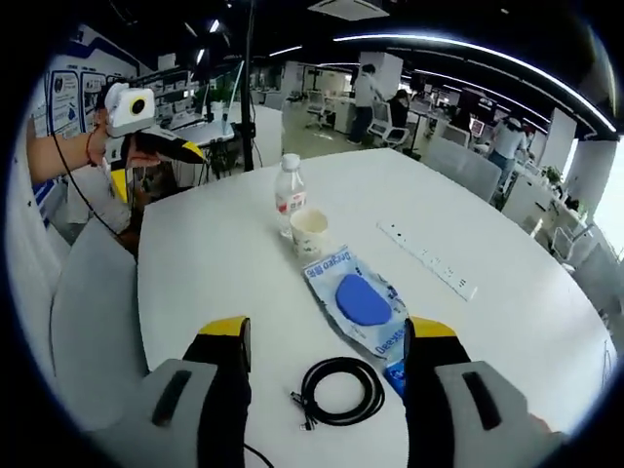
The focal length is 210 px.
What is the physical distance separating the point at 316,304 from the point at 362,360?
0.121 metres

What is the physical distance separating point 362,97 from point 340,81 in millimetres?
2120

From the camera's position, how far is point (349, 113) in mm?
3755

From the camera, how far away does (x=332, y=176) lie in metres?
0.701

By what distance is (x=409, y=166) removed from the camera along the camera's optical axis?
2.910 ft

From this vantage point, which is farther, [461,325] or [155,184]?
[155,184]

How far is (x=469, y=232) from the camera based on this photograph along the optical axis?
52.3 centimetres

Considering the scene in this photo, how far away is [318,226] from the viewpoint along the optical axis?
390 millimetres

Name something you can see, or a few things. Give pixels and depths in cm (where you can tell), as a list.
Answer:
- flat packet (356, 304): 31.8 cm
- paper cup (309, 232)
- white bench (224, 253): 39.2 cm
- white power strip (427, 258): 42.7 cm
- coiled black cable (341, 390)
- water bottle (289, 196)

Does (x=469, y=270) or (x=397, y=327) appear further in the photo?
(x=469, y=270)

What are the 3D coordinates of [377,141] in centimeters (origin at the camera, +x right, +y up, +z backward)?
(96.6, 151.3, -334.3)

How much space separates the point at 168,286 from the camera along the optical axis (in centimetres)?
30.7

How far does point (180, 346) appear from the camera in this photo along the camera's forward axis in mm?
226

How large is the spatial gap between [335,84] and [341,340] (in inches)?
226.09

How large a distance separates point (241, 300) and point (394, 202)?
1.650ft

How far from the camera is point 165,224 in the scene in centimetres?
43.9

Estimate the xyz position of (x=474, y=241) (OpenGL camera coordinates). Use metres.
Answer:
(0.448, -0.042, -0.490)

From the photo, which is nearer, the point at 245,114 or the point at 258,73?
the point at 245,114
